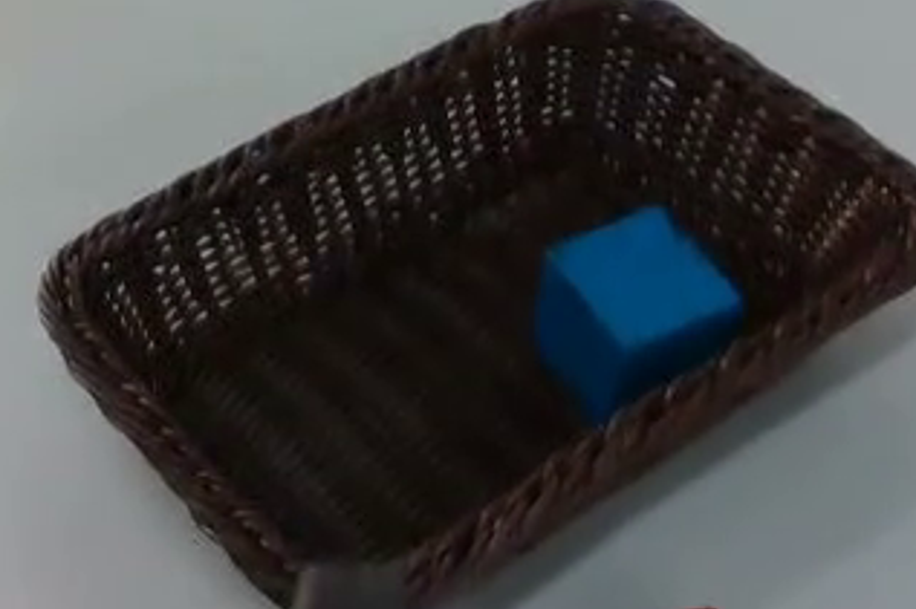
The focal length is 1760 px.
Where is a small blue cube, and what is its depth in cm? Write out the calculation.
Pixel: (631, 313)
Edges: (544, 354), (705, 258)
Span in the image = sqrt((705 - 544)**2 + (354 - 258)**2) = 187 px
Actual span ~ 6.8 cm
Depth = focal length * actual span / span in the image = 1760 * 6.8 / 187 = 64.0 cm
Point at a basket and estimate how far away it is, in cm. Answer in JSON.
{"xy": [304, 321], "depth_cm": 67.4}
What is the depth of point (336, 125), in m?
0.667
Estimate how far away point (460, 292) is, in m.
0.681
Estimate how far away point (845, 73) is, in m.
0.785
